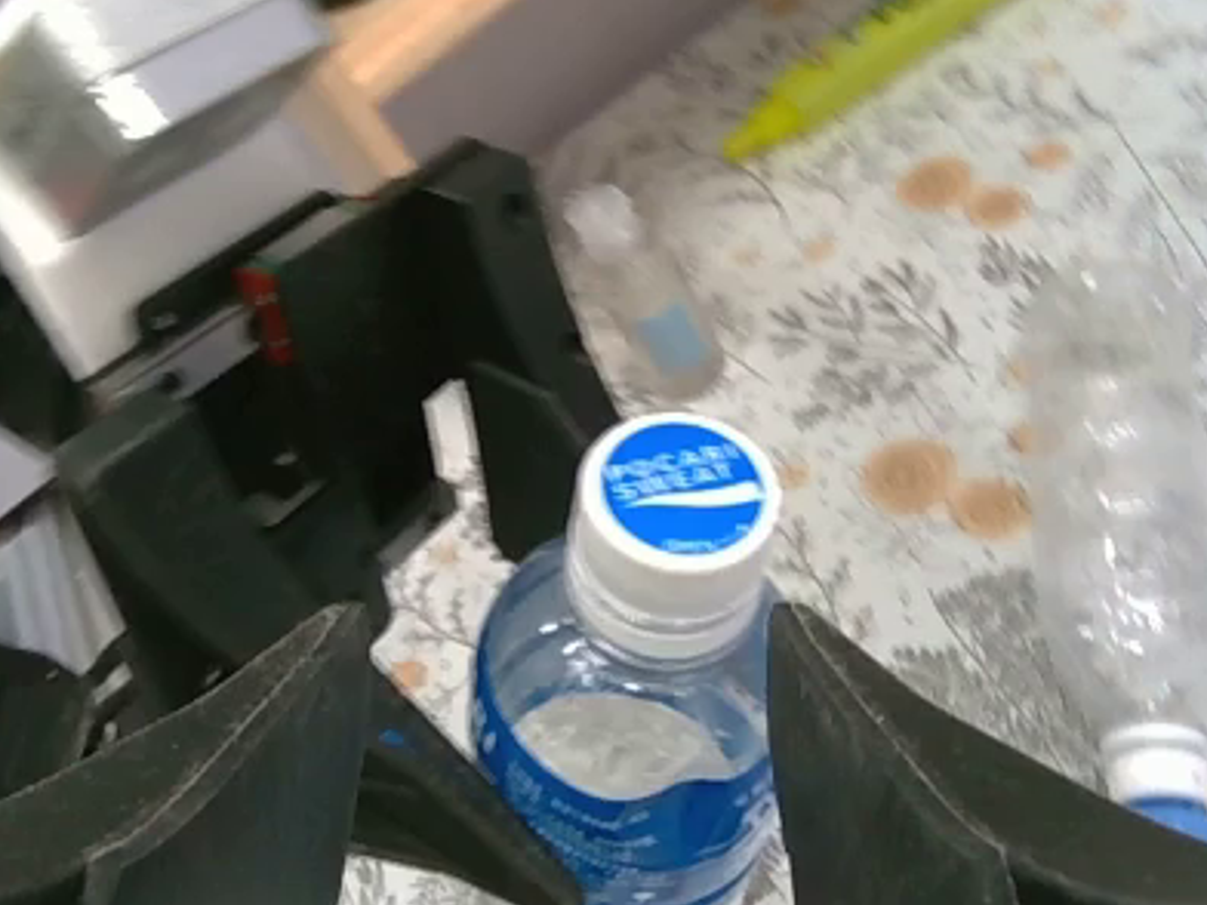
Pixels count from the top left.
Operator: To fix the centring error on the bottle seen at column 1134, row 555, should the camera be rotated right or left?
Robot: right
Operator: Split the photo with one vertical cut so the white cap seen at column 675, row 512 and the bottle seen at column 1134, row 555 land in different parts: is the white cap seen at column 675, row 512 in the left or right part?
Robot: left
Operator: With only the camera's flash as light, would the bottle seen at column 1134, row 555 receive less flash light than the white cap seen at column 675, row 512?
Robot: yes
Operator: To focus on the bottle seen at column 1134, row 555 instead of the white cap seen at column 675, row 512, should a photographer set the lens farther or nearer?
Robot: farther
